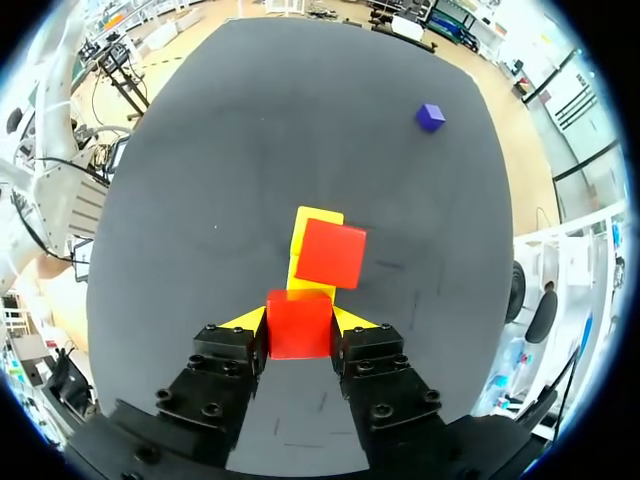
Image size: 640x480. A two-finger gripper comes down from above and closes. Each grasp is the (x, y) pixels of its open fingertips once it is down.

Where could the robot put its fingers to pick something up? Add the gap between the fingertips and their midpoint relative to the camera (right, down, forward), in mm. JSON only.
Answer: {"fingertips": [[410, 120], [446, 126]], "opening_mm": 75, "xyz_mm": [190, -167, 251]}

